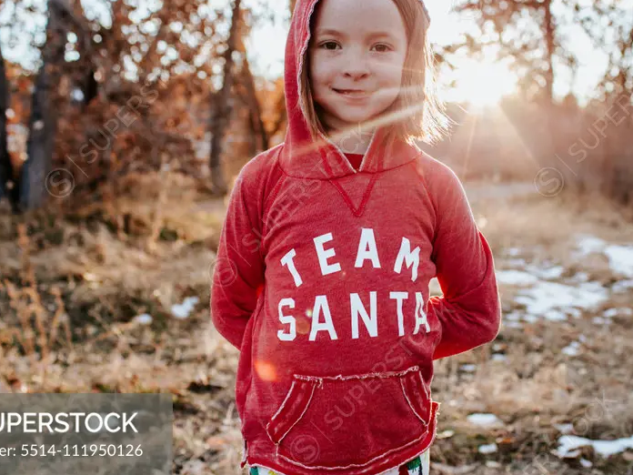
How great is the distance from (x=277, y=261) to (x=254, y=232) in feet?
0.42

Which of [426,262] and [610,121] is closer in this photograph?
[426,262]

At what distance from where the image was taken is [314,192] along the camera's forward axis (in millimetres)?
1375

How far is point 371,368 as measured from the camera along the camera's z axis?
1.27 metres

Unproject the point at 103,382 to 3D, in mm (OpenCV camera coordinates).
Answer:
(-1118, 764, 3371)

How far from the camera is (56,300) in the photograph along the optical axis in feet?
16.0

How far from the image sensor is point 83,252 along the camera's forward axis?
237 inches

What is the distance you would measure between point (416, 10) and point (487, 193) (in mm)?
12580

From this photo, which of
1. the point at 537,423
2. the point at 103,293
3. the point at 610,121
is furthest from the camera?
the point at 610,121

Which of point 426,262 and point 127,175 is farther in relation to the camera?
point 127,175

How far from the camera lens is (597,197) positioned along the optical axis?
10037 millimetres

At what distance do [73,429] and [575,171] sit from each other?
33.8 ft

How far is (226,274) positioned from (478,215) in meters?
8.19

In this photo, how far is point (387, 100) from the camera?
1.39 metres

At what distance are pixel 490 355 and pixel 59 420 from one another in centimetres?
253

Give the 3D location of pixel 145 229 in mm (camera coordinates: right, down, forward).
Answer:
(-1957, -93, 7309)

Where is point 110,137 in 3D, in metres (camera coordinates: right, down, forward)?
(-2.37, -1.16, 7.33)

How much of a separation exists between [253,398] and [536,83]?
12.8m

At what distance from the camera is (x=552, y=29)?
1149cm

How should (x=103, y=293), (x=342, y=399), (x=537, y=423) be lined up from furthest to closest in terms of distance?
(x=103, y=293)
(x=537, y=423)
(x=342, y=399)

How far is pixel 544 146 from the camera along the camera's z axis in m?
12.5

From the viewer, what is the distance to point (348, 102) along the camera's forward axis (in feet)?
4.55

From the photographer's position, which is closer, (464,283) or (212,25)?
(464,283)
